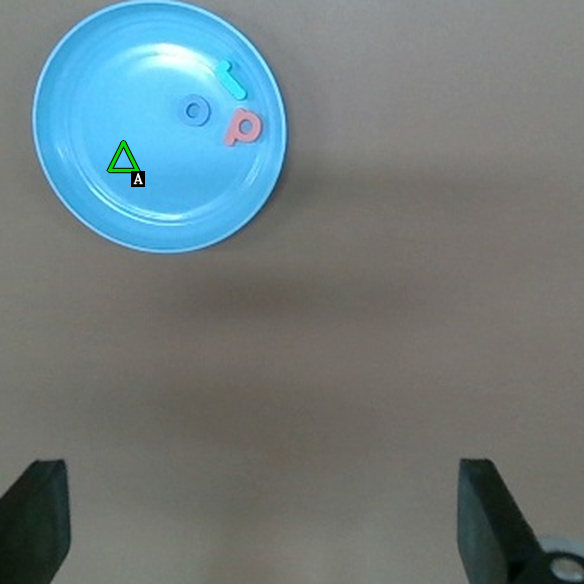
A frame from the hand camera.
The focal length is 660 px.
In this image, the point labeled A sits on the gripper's left.
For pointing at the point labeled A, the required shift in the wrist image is up.
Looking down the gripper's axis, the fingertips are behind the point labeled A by 383 mm.
